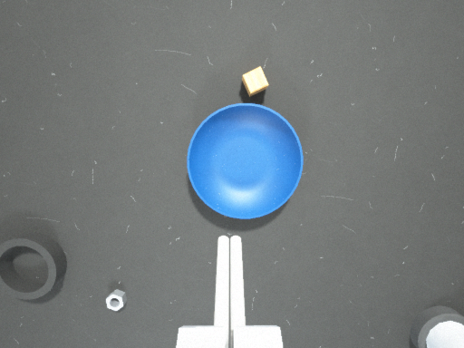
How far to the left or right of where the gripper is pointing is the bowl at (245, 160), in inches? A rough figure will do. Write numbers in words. right by one inch
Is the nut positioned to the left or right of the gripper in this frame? left
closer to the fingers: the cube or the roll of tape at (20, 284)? the cube
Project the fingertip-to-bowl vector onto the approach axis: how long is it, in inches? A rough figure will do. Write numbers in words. nine inches
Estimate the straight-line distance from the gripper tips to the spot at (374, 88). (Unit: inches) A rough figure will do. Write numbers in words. fourteen inches
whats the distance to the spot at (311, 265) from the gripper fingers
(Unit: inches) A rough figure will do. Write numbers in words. twelve inches
